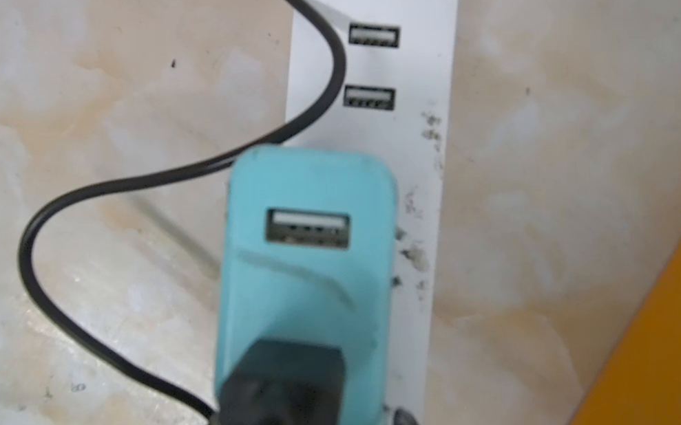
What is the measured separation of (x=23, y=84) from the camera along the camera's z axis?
0.420 ft

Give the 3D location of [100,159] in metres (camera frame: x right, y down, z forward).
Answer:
(-0.072, -0.015, 0.132)

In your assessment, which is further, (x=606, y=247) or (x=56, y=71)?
(x=606, y=247)

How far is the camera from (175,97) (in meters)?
0.132

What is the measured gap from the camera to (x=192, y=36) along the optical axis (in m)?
0.131

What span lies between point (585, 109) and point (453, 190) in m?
0.046

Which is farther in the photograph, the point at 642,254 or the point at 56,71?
the point at 642,254

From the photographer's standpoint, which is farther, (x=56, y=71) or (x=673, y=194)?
(x=673, y=194)

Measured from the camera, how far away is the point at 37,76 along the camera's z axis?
12.8 centimetres

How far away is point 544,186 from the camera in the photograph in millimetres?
145

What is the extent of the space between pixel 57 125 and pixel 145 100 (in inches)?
1.06

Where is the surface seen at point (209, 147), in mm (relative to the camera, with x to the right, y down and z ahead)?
(-40, -18, 135)

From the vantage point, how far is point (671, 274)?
0.145 m

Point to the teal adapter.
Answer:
(309, 274)

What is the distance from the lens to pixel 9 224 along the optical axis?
13.1 cm

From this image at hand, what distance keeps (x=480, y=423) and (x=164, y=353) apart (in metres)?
0.099

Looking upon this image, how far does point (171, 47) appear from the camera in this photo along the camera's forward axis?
0.430 ft

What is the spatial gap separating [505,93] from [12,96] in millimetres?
147
